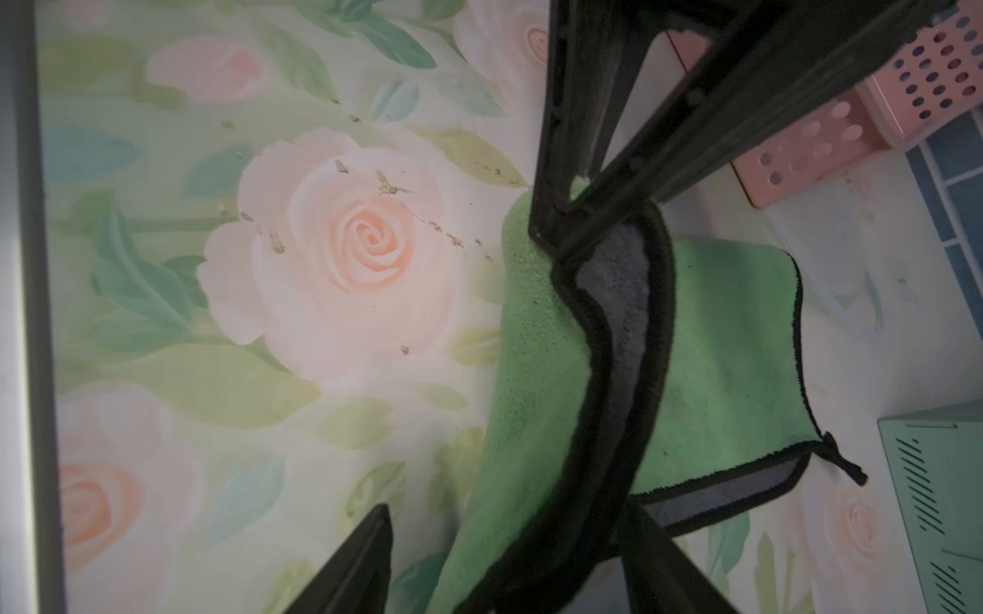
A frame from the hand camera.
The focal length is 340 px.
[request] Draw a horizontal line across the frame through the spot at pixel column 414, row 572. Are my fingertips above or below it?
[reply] In the frame, the fingertips are above the spot at pixel column 414, row 572.
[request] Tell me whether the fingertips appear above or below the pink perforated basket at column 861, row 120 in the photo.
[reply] The fingertips appear below the pink perforated basket at column 861, row 120 in the photo.
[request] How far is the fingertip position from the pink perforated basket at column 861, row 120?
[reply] 29.1 cm from the fingertips.
